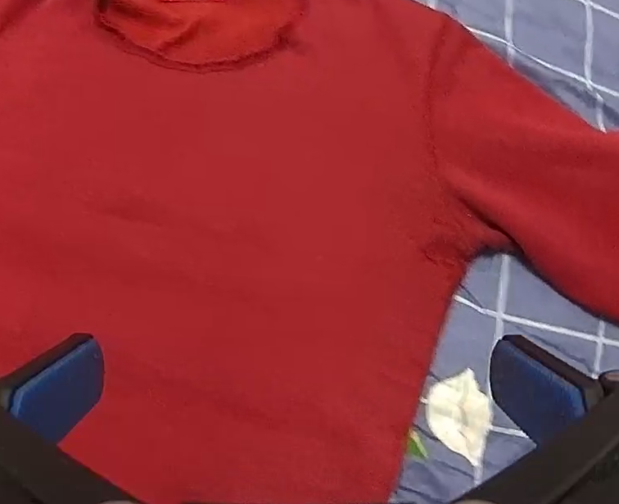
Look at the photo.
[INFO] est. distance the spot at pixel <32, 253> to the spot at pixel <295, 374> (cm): 18
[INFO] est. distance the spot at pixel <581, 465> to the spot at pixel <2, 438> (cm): 8
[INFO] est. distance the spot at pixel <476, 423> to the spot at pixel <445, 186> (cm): 15
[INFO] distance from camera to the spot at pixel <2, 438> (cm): 8
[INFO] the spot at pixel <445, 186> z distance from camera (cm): 37
